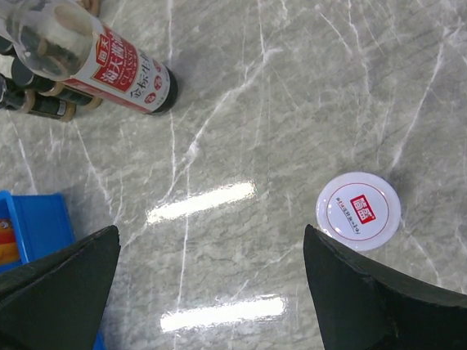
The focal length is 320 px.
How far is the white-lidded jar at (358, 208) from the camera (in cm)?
23.1
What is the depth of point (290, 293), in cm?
35.8
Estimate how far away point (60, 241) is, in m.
0.43
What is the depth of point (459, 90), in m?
0.30
